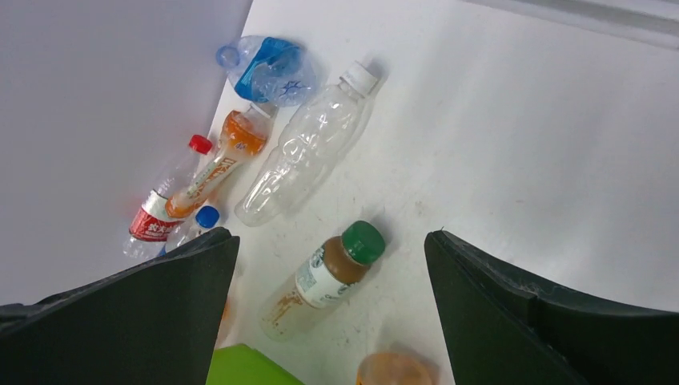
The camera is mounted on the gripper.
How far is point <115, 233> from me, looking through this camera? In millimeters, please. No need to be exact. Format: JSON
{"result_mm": 557}
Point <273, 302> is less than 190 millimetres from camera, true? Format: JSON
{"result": false}
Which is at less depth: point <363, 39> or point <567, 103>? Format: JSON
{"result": "point <567, 103>"}
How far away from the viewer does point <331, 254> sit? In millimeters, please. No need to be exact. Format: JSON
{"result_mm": 325}
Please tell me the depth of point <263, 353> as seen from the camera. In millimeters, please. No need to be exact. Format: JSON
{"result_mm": 458}
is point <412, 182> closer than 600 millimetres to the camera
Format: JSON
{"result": true}
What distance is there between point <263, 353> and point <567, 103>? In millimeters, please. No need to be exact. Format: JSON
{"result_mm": 437}
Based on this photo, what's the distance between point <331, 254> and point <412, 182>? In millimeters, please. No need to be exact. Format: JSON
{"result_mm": 102}
